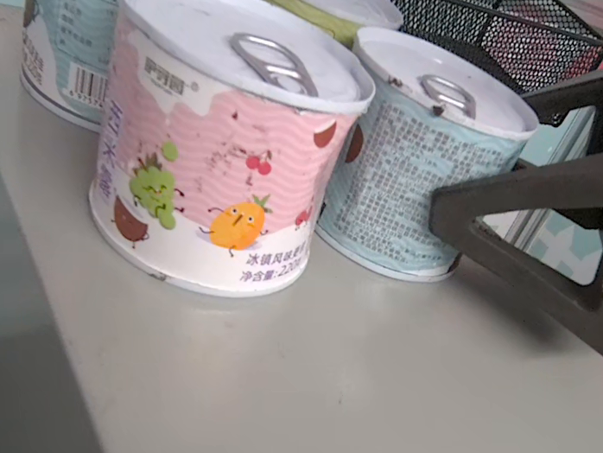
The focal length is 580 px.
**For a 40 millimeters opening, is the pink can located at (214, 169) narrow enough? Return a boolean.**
False

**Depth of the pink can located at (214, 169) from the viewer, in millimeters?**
Around 152 millimeters.

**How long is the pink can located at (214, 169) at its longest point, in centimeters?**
I make the pink can located at (214, 169) about 9.2 centimeters.

